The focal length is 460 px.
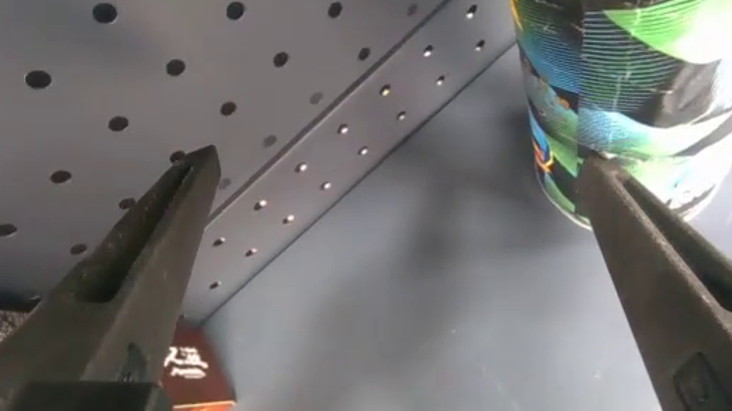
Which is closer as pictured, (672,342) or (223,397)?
(672,342)

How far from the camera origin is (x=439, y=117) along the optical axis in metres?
0.22

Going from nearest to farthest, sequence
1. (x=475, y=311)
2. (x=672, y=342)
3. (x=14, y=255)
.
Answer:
(x=672, y=342) < (x=14, y=255) < (x=475, y=311)

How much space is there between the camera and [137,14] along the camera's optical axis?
0.11 meters

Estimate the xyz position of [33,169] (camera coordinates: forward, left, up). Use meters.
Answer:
(0.125, 0.093, 0.010)

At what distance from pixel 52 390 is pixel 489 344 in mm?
161

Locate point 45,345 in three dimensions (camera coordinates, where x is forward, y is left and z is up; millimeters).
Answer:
(69, 48, -21)

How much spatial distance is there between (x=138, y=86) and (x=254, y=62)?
0.04 m

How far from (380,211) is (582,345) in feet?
0.33

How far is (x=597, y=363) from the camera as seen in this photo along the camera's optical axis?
175 millimetres

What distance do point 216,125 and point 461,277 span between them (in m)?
0.12

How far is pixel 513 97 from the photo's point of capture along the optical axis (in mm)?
214

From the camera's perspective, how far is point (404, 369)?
7.69 inches

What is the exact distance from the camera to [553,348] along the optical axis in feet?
0.59

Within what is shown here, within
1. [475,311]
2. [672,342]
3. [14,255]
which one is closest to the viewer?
[672,342]

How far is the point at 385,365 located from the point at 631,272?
0.398 ft

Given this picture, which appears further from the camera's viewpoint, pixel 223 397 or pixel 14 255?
pixel 223 397

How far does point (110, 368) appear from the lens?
0.07 meters

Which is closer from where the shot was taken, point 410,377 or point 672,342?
point 672,342

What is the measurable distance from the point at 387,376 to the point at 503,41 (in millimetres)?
161

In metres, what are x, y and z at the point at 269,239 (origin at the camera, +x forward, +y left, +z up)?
(0.213, 0.045, -0.016)

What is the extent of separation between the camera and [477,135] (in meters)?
0.21

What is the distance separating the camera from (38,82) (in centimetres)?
11.1
